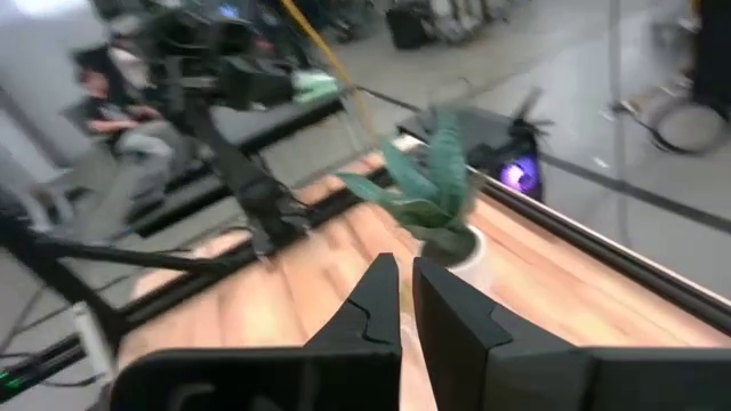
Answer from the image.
- the potted plant side relative to gripper (left/right): right
- approach-axis distance from the gripper tips to the potted plant: 13.7 in
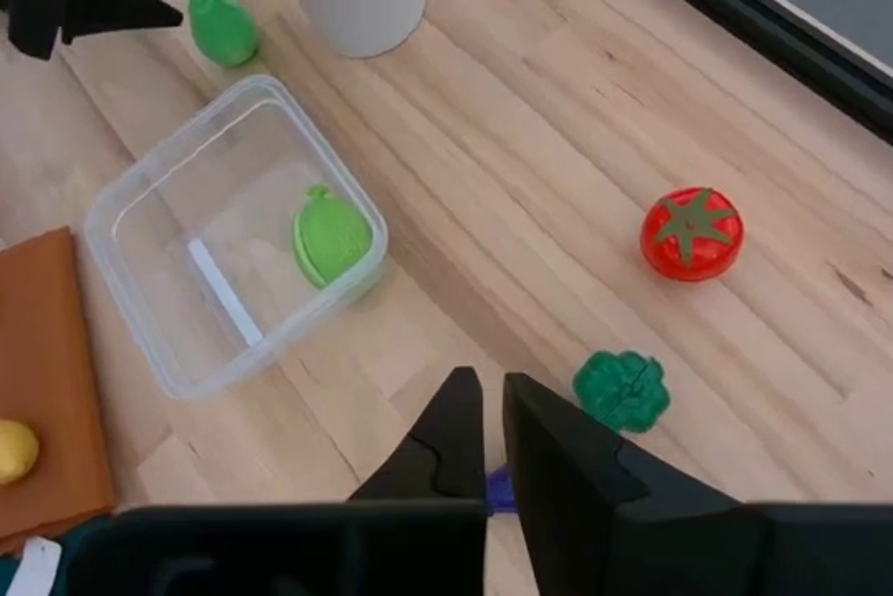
- the dark green toy at (620, 389) side relative to gripper (left/right): right
- approach-axis distance from the gripper tips to the dark green toy at (620, 389): 6.0 in
